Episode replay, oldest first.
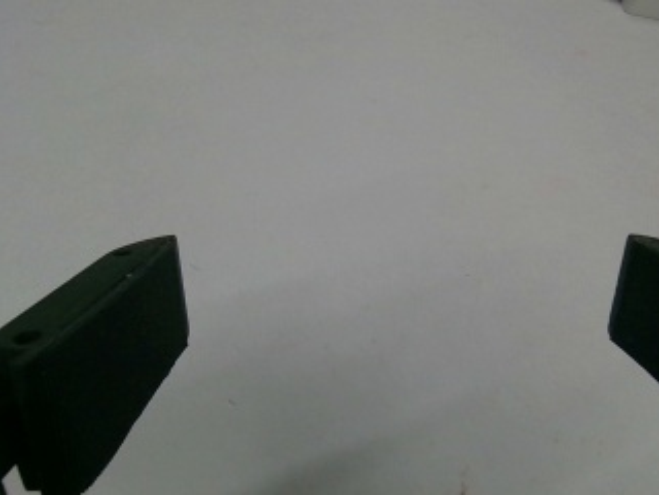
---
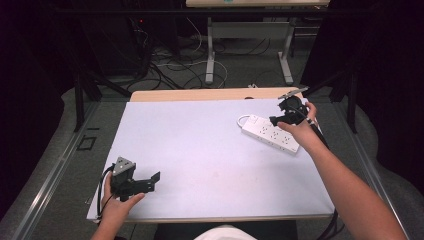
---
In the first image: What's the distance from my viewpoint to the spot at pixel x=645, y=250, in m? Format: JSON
{"value_m": 0.081}
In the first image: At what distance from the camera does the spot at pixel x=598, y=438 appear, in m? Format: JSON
{"value_m": 0.142}
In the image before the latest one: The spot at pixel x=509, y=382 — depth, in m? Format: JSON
{"value_m": 0.153}
